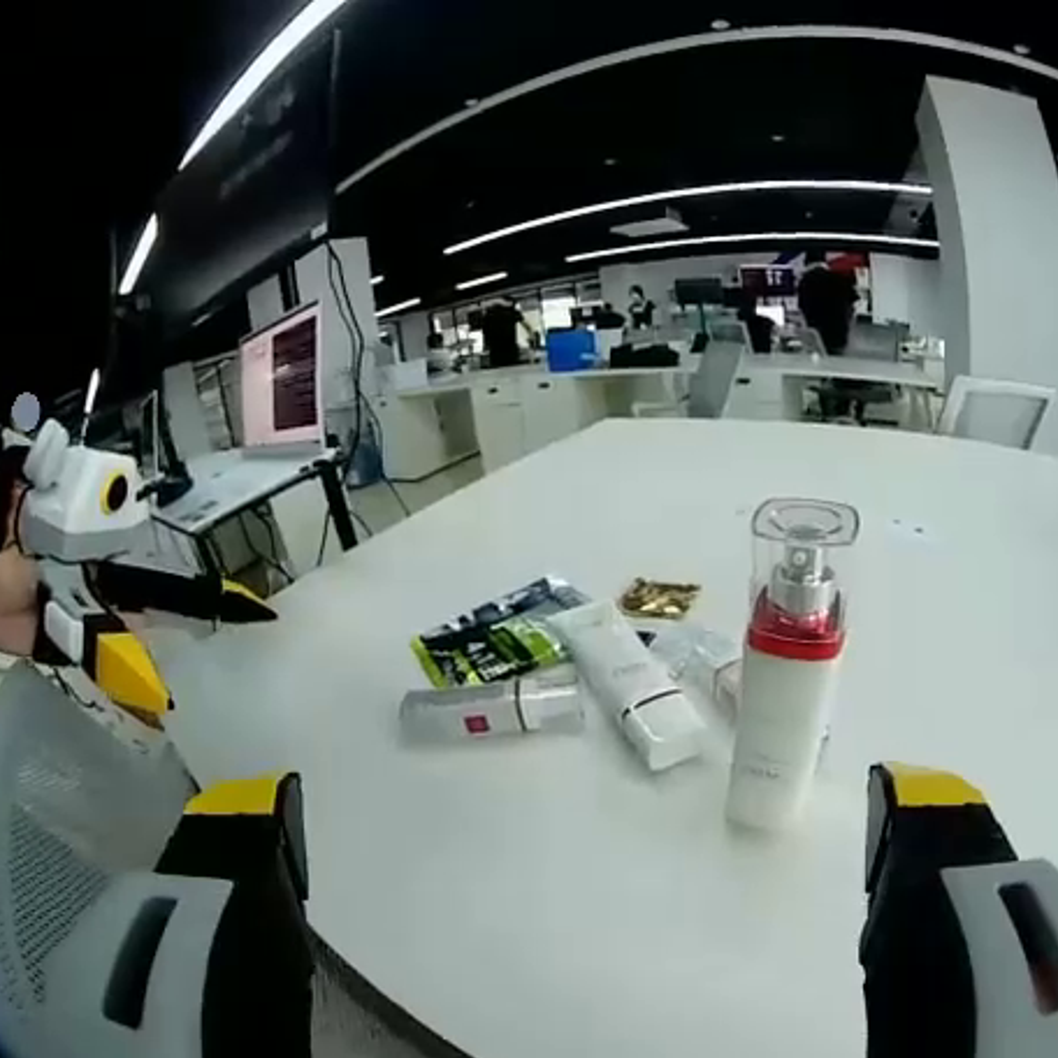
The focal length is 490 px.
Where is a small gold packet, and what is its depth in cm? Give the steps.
Pixel: (650, 597)
Opposite edges: (623, 596), (692, 604)
Size in pixels = sqrt((692 - 623)^2 + (604 - 596)^2) = 69 px
Real size: about 6.4 cm
Distance from the camera = focal length * real size / size in pixels = 490 * 6.4 / 69 = 45.4 cm
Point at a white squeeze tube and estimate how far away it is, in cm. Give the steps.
Pixel: (629, 683)
Opposite edges: (602, 700), (657, 661)
Size in pixels = sqrt((657 - 602)^2 + (700 - 661)^2) = 67 px
Real size: about 4.4 cm
Distance from the camera = focal length * real size / size in pixels = 490 * 4.4 / 67 = 32.2 cm
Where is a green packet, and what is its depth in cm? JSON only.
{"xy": [502, 639], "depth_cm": 40.7}
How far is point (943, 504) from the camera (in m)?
0.545
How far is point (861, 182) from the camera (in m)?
3.207
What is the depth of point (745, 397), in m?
2.214
